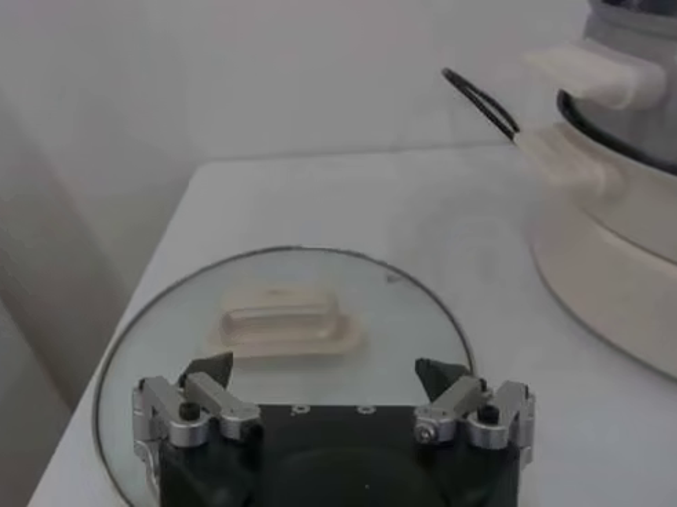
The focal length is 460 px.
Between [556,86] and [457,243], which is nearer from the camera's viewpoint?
[556,86]

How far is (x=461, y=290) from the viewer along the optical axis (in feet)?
1.374

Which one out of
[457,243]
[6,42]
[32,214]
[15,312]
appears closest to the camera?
[457,243]

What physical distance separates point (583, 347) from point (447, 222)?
0.620 ft

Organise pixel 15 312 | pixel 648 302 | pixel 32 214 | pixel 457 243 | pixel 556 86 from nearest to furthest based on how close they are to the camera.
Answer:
pixel 556 86 < pixel 648 302 < pixel 457 243 < pixel 32 214 < pixel 15 312

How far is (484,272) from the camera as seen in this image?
438 mm

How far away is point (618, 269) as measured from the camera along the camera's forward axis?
331mm

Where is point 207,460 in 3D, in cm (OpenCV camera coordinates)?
(-4.1, 6.5, 13.7)

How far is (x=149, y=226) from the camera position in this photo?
67.4 cm

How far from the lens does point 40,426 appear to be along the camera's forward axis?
0.645m

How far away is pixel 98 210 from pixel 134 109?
17.2 cm

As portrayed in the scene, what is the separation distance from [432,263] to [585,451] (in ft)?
0.656

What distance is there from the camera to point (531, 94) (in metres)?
0.611

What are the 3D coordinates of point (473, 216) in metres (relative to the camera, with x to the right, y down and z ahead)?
(0.147, -0.040, 0.512)

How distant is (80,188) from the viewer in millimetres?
627

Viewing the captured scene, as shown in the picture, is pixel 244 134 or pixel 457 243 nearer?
pixel 457 243

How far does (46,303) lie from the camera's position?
74.5 cm

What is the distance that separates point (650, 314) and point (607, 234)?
6.0cm

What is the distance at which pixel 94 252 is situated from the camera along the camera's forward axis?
0.693m

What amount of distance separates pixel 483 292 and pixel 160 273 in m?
0.305

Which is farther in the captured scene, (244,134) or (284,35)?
(244,134)

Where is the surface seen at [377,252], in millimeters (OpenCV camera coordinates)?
(38, -1, 461)

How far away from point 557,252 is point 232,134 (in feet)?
1.387
